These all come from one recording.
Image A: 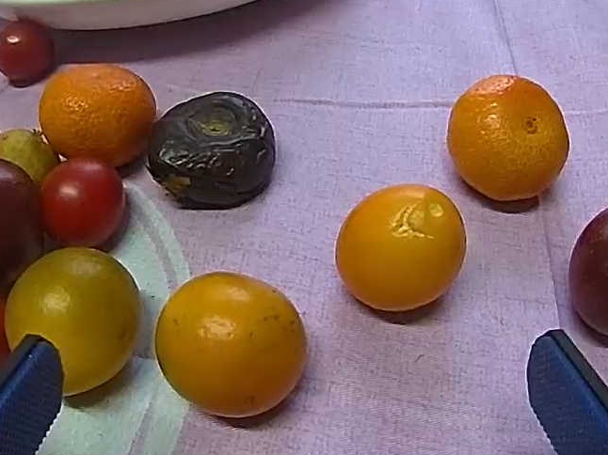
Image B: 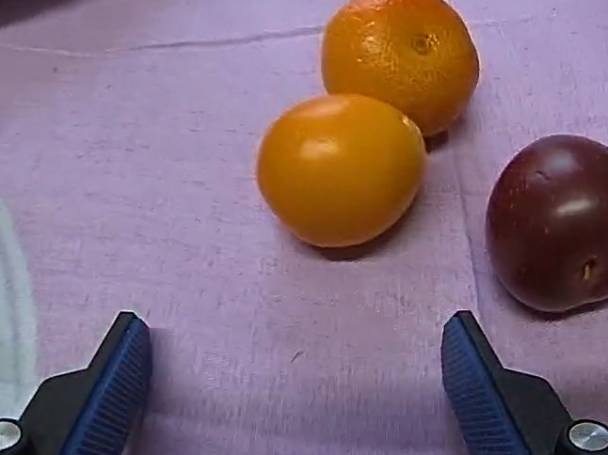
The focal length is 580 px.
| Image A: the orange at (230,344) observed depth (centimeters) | 12.7 |
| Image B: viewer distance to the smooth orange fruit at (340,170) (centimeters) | 12.3 |
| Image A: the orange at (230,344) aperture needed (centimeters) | 3.7 |
